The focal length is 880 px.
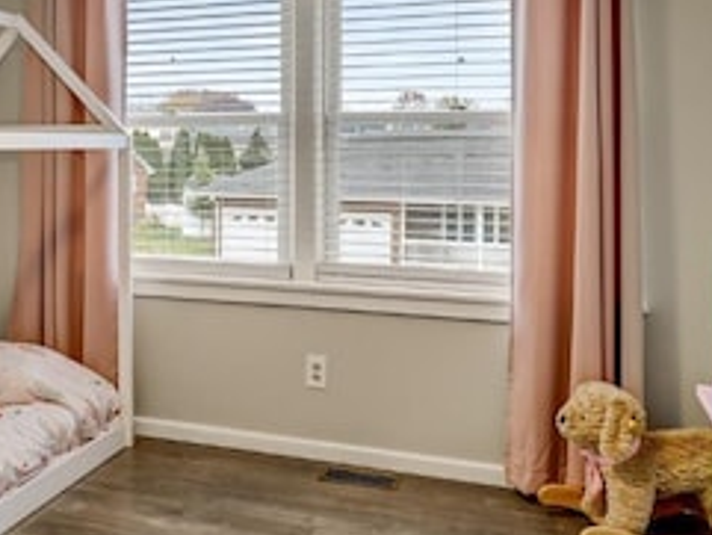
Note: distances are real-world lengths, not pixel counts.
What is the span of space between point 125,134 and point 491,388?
171 centimetres

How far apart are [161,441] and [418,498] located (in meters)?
1.11

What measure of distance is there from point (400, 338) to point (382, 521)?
71cm

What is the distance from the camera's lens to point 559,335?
135 inches

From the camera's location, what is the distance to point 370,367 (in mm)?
3649

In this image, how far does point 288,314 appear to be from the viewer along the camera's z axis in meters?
3.69

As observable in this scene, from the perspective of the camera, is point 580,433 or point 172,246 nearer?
point 580,433

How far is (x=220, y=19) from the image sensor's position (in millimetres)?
3626

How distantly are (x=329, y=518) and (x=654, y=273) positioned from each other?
1.42 meters

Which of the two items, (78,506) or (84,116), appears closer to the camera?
(78,506)

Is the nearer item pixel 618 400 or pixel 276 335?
pixel 618 400

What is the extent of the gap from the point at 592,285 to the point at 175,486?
64.9 inches

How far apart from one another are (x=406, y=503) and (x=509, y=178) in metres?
1.24

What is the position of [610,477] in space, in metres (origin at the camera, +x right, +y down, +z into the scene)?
(0.77, 0.65, 3.17)

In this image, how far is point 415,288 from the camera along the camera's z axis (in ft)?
11.8

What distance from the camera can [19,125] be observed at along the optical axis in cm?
366

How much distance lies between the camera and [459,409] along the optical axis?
142 inches

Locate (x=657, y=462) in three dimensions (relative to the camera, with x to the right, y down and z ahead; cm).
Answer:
(90, 59, 316)

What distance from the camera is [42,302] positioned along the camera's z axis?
12.4 ft

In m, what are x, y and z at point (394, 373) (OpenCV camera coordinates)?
(0.12, 0.40, 3.64)

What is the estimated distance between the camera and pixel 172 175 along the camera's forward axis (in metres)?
3.77
